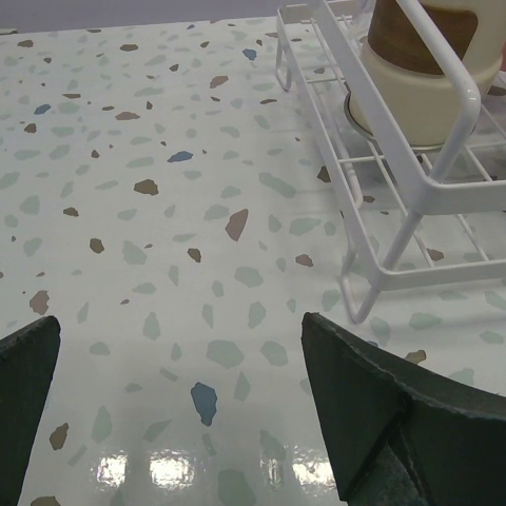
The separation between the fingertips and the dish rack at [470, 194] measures 4.2 inches.
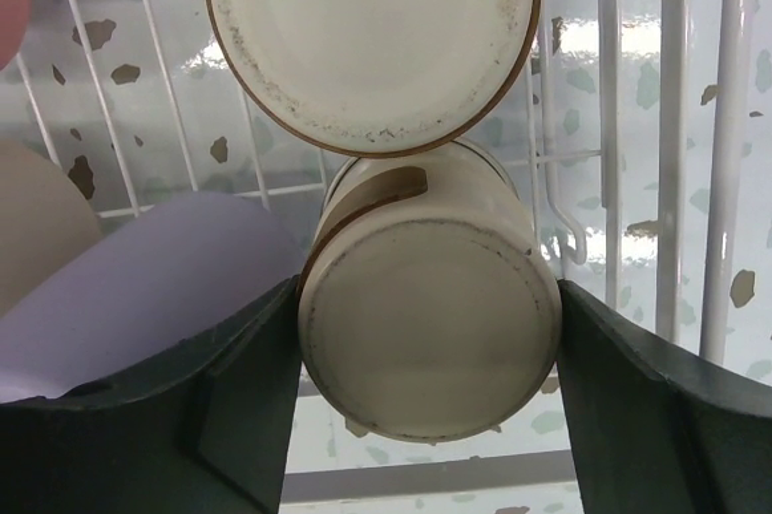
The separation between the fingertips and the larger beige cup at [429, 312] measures 1.1 inches.
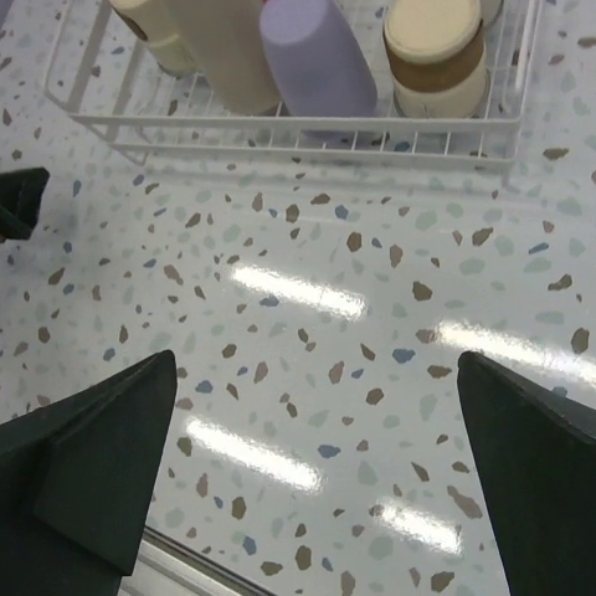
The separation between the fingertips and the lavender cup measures 10.7 inches.
